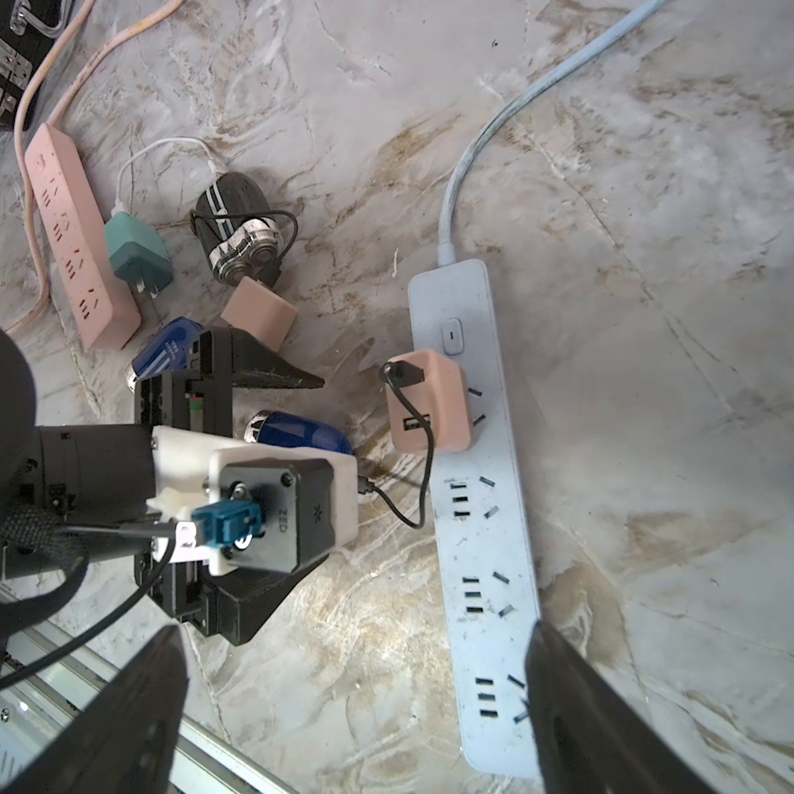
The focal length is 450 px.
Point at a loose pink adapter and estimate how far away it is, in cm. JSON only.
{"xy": [259, 314], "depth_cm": 28.9}
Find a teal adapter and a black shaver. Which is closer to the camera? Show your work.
Teal adapter: pixel (136, 251), depth: about 33.2 cm
Black shaver: pixel (240, 230), depth: about 29.7 cm
Depths: 29.7 < 33.2
Answer: black shaver
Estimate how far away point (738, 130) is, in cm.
21.8
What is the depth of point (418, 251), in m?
0.279
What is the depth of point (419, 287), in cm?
24.5
